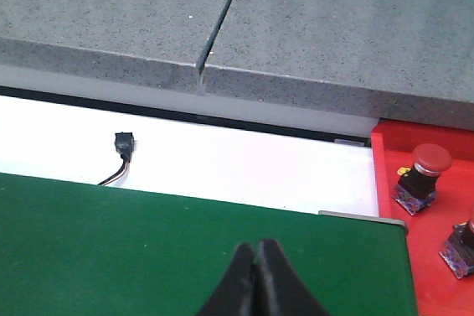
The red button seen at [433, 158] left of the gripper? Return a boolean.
False
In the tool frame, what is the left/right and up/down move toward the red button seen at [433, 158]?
Right by 175 millimetres, then down by 72 millimetres.
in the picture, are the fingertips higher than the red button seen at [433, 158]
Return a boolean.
False.
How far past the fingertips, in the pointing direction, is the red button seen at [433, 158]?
296 millimetres.
